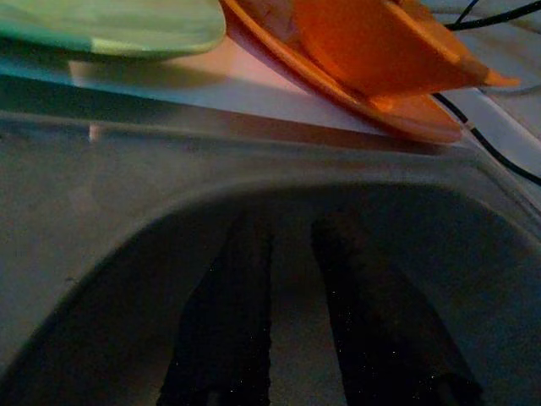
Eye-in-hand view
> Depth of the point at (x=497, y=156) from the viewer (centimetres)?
35.9 cm
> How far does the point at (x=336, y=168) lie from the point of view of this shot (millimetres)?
172 mm
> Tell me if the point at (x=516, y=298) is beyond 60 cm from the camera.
Nope
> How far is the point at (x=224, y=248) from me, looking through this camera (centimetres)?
8.8 cm
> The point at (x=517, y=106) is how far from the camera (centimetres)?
35.8 cm
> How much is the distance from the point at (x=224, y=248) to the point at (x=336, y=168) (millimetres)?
100 mm
